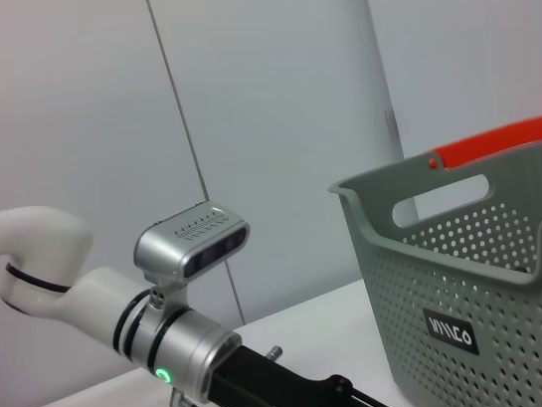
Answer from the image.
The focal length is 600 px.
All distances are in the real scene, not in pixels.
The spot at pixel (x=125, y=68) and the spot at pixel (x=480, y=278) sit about 57 centimetres from each other.
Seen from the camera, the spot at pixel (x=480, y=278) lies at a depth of 35 centimetres.
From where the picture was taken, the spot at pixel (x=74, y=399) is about 76 centimetres away.
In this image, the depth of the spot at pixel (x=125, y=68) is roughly 78 centimetres.
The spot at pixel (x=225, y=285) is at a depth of 86 centimetres.
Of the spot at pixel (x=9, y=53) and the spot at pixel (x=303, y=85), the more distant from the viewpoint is the spot at pixel (x=303, y=85).
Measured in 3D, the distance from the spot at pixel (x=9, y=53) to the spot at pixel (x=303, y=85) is 38 centimetres.
